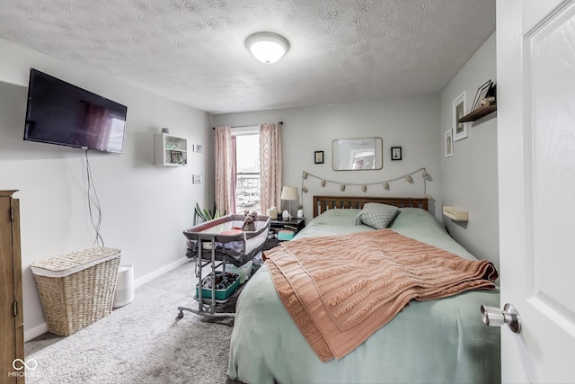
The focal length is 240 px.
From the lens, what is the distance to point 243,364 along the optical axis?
134 centimetres

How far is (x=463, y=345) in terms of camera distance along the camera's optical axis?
1097 mm

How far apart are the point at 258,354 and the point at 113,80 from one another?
3085 mm

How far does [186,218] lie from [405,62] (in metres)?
3.54

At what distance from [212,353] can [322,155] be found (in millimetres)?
2900

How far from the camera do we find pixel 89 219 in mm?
2488

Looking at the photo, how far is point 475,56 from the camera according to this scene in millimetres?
2197

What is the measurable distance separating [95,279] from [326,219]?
2499mm

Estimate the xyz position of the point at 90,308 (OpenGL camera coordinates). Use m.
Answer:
(-1.77, -1.05, -2.19)

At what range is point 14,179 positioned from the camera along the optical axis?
6.40ft

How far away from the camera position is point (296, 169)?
3.98 meters

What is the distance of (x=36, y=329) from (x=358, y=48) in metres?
3.64

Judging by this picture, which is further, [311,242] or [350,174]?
[350,174]

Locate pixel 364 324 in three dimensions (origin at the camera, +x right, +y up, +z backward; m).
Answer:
(0.37, -0.64, -1.19)

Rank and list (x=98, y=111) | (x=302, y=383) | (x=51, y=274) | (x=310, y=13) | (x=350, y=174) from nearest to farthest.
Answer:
(x=302, y=383), (x=310, y=13), (x=51, y=274), (x=98, y=111), (x=350, y=174)

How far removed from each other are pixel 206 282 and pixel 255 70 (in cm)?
227

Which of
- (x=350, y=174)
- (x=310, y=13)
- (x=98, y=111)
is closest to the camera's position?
(x=310, y=13)

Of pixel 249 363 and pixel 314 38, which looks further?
pixel 314 38

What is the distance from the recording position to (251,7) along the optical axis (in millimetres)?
1596

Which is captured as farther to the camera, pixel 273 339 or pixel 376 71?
pixel 376 71

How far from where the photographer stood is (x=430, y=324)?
1.15 m

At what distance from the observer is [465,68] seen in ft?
7.97

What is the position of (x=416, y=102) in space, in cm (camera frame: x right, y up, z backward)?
(180, 125, -341)
